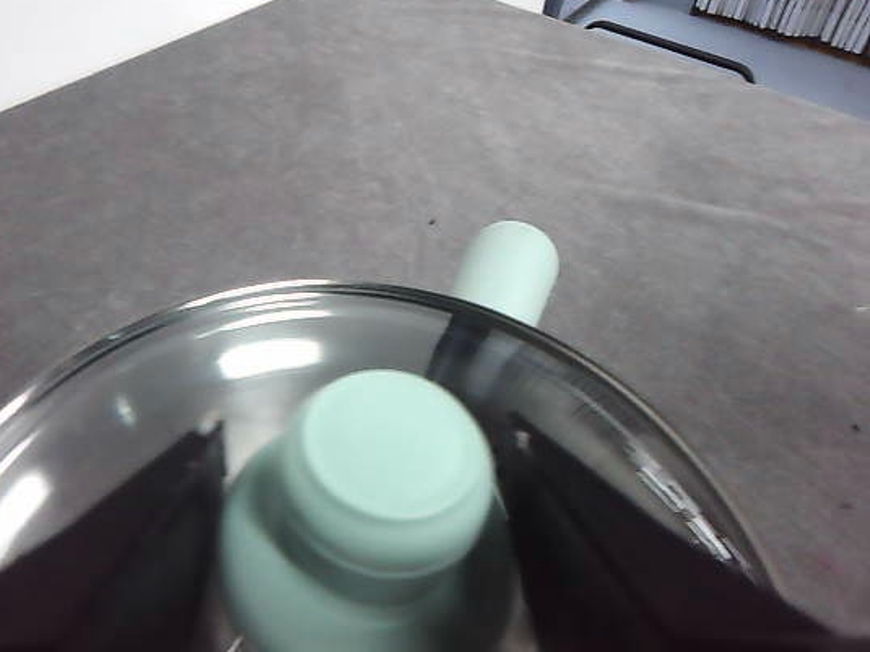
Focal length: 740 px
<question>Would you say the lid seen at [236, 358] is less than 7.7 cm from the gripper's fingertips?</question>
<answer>yes</answer>
